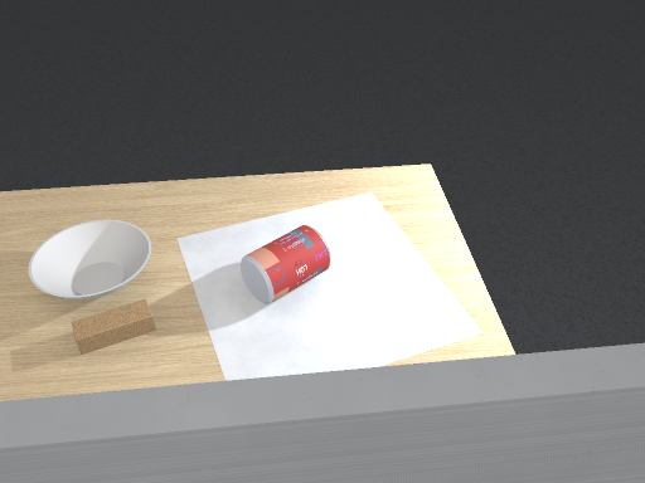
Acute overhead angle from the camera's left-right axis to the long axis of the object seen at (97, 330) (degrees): 26
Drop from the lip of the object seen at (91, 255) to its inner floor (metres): 0.043
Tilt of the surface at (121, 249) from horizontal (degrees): 41
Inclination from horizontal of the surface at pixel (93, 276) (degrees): 0
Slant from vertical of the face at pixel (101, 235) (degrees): 44
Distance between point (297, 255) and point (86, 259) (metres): 0.326
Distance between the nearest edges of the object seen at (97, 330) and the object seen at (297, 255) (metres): 0.132
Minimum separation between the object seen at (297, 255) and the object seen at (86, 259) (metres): 0.128
